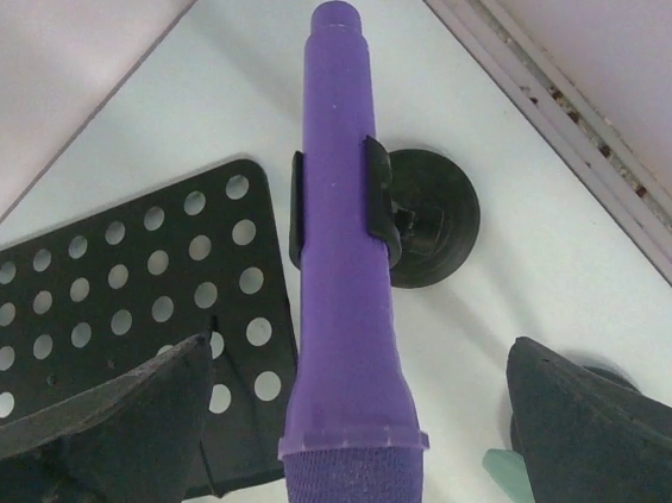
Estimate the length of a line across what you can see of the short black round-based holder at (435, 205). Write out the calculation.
Real size ≈ 10.4 cm
Edges: (433, 153), (436, 282)
Size in pixels = √((436 - 433)² + (282 - 153)²) = 129 px
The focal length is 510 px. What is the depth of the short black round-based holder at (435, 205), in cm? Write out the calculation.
Depth = focal length · real size / size in pixels = 510 · 10.4 / 129 = 41.1 cm
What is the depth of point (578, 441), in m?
0.101
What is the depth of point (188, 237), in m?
0.443
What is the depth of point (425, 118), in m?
0.415
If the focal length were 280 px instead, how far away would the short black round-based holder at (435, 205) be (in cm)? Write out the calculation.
Depth = focal length · real size / size in pixels = 280 · 10.4 / 129 = 22.6 cm
